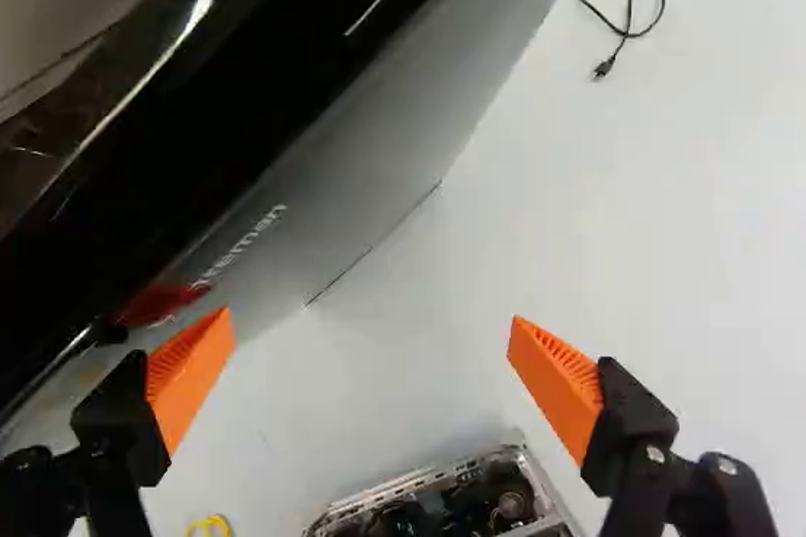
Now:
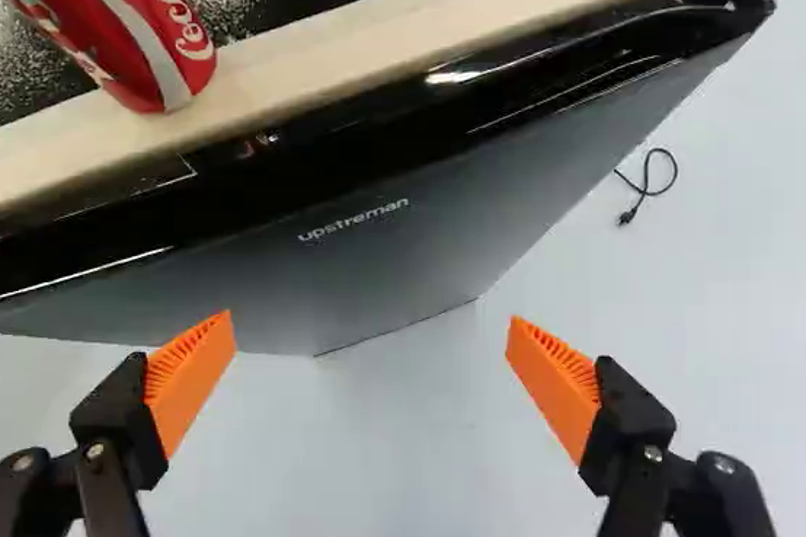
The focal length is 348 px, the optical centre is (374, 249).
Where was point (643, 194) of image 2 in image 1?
[624, 36]
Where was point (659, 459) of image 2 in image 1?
on the gripper
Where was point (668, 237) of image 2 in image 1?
[646, 88]
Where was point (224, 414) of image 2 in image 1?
hidden
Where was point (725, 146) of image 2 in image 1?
out of view
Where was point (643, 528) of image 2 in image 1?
on the gripper
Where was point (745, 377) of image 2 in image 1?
[708, 230]
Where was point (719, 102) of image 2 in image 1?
out of view
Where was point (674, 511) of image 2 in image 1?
on the gripper
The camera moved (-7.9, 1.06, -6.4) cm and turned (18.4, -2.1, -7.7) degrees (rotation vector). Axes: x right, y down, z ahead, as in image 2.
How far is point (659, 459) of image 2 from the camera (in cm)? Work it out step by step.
Match in image 1: it moves with the camera, so can't triangulate
Depth: about 10.5 cm
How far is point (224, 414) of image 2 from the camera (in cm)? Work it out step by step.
Match in image 1: hidden, so can't triangulate
Depth: about 84.4 cm
